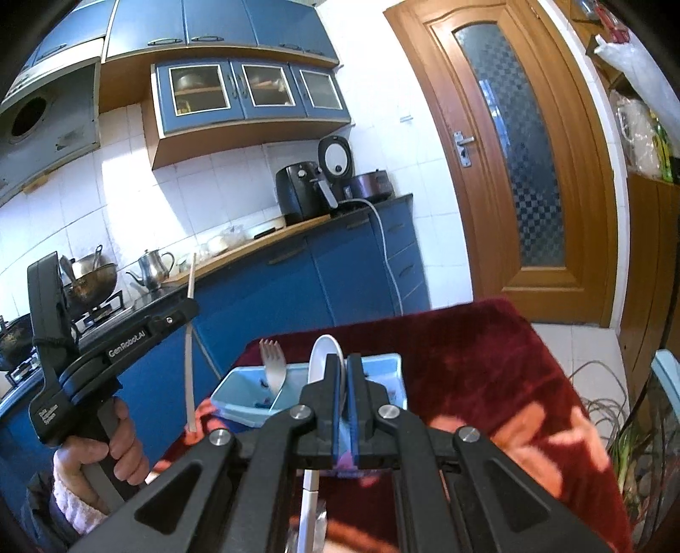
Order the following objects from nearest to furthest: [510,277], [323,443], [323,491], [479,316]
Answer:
[323,443] → [323,491] → [479,316] → [510,277]

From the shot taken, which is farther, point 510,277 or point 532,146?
point 510,277

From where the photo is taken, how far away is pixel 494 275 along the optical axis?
121.1 cm

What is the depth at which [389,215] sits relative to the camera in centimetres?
124.9

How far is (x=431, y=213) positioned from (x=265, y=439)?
4.792ft

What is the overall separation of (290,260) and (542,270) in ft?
3.901

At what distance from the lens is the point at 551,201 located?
0.858 metres

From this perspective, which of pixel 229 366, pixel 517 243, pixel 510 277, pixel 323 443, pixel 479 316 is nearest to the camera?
pixel 323 443

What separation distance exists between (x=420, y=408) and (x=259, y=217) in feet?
4.138

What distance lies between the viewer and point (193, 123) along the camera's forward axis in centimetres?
71.3

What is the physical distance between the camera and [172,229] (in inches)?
38.24

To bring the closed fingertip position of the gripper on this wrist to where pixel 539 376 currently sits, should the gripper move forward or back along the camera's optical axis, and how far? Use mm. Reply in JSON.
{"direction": "forward", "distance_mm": 112}

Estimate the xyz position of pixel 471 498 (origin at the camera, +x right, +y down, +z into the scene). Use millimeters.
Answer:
(33, 52, 45)

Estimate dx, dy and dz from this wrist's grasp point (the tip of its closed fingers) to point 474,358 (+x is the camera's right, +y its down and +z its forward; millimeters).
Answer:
(188, 52, 197)

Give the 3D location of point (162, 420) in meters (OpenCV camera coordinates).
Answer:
(-0.496, 0.349, 0.540)

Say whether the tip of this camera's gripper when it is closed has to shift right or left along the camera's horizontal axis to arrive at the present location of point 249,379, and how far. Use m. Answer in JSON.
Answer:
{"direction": "left", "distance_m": 0.108}

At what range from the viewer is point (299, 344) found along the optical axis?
531mm

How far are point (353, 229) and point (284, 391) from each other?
890 millimetres

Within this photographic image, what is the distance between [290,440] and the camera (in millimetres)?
67

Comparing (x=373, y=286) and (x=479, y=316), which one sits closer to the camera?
(x=479, y=316)

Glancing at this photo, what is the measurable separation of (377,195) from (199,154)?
0.931 m

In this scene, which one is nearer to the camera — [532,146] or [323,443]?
[323,443]

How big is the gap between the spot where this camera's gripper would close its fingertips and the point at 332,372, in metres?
0.023

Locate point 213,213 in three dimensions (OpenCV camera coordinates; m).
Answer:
(-0.616, -0.396, 1.109)

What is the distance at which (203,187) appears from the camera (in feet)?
3.469

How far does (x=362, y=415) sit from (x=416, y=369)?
0.300 meters

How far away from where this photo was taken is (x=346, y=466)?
0.210 metres
